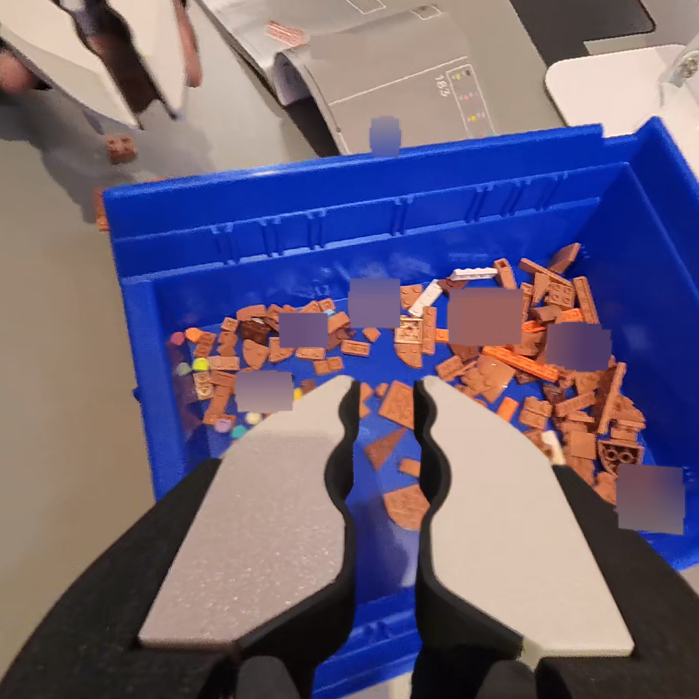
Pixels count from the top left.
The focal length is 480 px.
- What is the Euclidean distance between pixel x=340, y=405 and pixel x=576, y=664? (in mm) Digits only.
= 71
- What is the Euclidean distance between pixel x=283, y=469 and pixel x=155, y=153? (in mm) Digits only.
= 336
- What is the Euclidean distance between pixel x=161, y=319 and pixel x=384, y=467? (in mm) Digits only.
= 143
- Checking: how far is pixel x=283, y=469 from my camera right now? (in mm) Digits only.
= 92
